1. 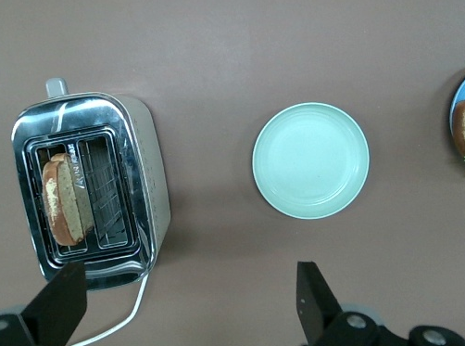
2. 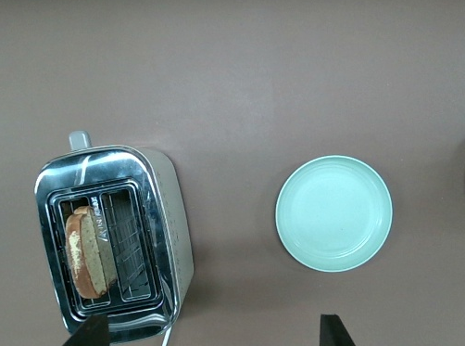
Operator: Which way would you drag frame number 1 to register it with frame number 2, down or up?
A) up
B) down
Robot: B
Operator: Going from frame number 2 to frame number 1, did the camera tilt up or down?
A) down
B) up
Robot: A
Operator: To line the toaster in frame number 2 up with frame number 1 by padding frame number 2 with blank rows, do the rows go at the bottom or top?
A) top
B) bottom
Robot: B
